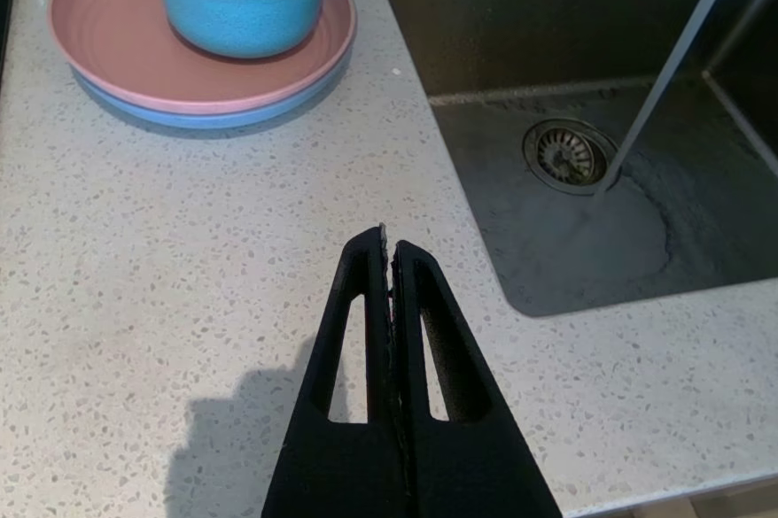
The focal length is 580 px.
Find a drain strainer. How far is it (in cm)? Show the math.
Location: (568, 150)
Edge pixels: (526, 136), (606, 172)
Size in the image = sqrt((606 - 526)**2 + (172 - 136)**2) = 88 px
Actual size ~ 9.6 cm
Depth = focal length * actual size / size in the image = 580 * 9.6 / 88 = 63.3 cm
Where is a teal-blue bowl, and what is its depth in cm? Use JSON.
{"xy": [265, 10], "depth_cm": 33.0}
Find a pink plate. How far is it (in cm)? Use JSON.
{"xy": [123, 48], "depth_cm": 35.9}
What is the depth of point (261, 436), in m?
0.25
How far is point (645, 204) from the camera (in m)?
0.62
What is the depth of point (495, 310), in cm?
28.8
